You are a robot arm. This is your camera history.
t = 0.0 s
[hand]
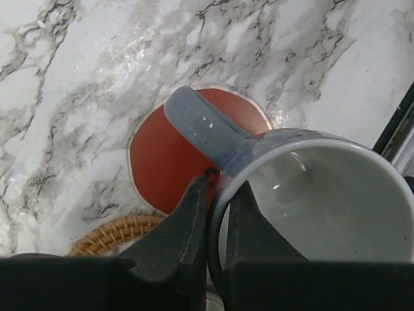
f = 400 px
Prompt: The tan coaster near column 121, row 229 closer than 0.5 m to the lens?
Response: Yes.

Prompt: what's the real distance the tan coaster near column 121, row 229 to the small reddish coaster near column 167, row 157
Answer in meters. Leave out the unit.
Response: 0.048

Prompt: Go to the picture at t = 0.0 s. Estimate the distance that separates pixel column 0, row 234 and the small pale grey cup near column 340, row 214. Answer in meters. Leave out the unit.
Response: 0.184

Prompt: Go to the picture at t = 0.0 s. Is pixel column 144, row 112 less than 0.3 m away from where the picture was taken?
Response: Yes.

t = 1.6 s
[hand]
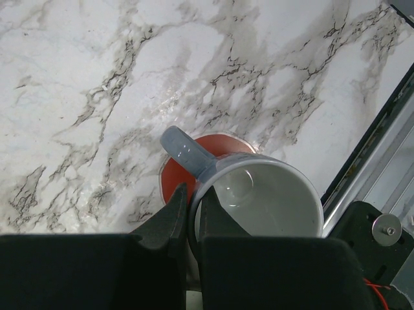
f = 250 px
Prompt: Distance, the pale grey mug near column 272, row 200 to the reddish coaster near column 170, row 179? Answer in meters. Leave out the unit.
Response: 0.089

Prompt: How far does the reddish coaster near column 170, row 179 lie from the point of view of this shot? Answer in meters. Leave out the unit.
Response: 0.212

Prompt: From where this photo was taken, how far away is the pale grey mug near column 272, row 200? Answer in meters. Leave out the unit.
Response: 0.162

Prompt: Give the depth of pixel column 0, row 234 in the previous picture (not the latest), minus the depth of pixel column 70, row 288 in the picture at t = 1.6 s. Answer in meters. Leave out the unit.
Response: 0.202

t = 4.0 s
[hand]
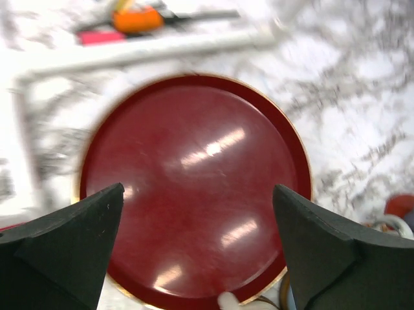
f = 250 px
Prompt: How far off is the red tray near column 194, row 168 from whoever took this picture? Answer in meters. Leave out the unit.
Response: 0.343

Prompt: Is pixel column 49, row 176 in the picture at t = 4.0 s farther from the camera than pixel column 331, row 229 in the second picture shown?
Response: Yes.

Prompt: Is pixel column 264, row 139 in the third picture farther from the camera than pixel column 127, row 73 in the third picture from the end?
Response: Yes.

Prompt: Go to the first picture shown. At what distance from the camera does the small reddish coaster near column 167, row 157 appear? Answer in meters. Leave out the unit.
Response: 0.240

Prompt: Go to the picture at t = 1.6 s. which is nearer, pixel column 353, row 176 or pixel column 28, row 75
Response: pixel column 28, row 75

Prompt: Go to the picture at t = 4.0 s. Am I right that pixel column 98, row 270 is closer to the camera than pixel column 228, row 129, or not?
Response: Yes.

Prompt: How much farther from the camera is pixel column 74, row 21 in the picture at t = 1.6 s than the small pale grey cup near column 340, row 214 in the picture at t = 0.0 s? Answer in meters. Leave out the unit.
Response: 0.040

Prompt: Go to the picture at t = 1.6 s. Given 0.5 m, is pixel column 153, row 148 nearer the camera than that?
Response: Yes.

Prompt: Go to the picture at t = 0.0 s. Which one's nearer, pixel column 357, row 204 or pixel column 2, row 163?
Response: pixel column 357, row 204

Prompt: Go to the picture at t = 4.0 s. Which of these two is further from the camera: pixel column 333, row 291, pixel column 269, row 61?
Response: pixel column 269, row 61

